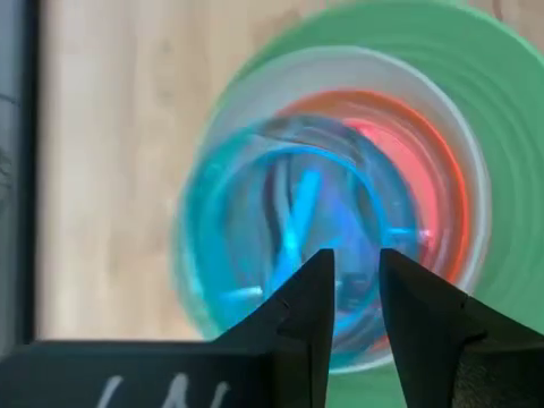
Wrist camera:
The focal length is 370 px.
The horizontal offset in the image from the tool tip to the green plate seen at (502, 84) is 0.093 meters right.
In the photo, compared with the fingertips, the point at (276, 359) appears lower.
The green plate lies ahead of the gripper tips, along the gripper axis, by 0.125 meters.
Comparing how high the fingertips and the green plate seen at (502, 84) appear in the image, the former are lower.
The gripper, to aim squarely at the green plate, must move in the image up.
